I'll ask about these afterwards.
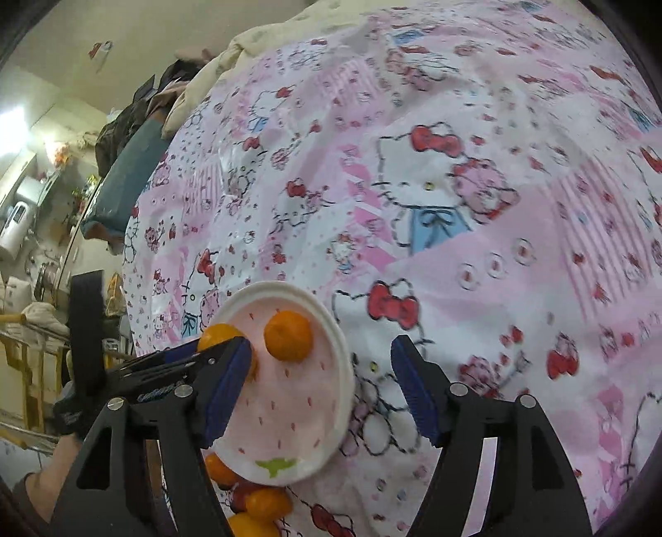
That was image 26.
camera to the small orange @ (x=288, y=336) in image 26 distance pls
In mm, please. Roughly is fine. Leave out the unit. 206
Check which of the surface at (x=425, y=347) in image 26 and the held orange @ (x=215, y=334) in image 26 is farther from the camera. held orange @ (x=215, y=334) in image 26
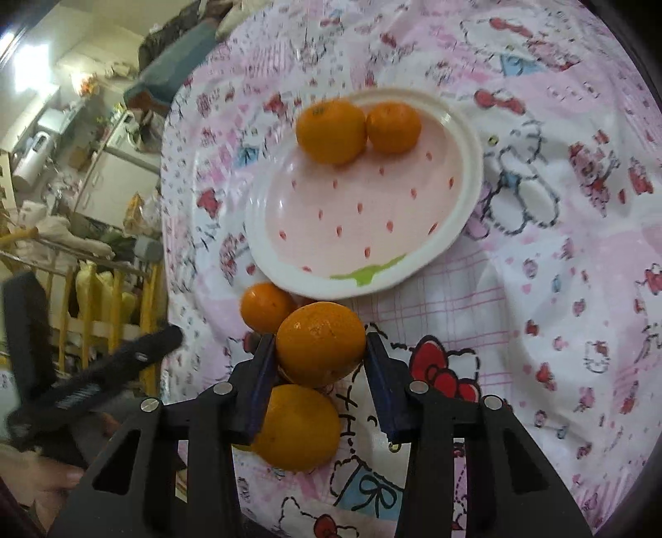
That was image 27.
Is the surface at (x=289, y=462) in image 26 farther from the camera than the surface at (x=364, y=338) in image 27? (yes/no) Yes.
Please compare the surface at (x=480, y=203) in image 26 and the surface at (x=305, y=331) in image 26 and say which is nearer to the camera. surface at (x=480, y=203) in image 26
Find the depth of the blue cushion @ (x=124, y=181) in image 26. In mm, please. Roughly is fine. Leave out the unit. 434
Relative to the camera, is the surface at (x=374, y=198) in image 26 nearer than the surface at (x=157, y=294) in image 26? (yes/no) Yes.
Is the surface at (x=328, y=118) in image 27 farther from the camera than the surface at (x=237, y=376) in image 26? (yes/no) Yes.
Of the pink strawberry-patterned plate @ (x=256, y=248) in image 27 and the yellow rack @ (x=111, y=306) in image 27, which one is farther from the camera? yellow rack
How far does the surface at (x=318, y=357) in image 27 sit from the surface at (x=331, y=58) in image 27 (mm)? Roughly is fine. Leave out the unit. 335
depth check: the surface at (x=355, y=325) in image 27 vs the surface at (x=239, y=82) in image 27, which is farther surface at (x=239, y=82) in image 27
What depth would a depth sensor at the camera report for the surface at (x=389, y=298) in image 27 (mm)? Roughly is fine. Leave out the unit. 157
